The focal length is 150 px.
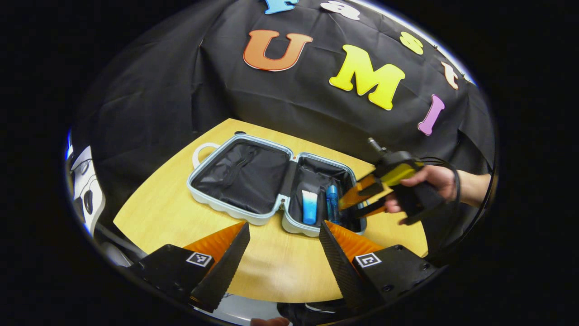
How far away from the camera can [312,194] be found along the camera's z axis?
0.429 meters

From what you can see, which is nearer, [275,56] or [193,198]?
[193,198]

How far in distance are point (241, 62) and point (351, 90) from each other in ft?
1.809

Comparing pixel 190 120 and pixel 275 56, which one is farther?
pixel 190 120

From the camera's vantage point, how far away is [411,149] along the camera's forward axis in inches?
25.37

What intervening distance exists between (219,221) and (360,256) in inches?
12.31

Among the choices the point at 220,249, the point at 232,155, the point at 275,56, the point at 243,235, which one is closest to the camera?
the point at 220,249

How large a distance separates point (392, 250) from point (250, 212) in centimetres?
25.8

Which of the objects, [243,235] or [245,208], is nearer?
[243,235]

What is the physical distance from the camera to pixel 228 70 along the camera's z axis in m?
0.529

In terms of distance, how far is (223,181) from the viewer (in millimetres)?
336

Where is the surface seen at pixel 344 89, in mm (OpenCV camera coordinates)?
(256, -396, 545)

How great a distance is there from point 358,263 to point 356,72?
738 millimetres

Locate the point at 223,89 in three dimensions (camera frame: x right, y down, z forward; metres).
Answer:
(-0.340, -0.448, 0.601)

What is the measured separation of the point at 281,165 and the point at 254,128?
35.8 cm

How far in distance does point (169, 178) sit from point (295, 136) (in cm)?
61.2

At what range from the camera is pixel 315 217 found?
0.352 m

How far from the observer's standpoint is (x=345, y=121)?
643mm

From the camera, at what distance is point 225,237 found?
10.4cm

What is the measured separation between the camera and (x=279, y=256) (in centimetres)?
26.4

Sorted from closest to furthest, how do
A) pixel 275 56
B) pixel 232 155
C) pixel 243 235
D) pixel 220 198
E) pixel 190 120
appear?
pixel 243 235
pixel 220 198
pixel 232 155
pixel 275 56
pixel 190 120

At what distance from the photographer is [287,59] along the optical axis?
1.606 feet

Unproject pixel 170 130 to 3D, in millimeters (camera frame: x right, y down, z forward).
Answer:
(-623, -208, 554)
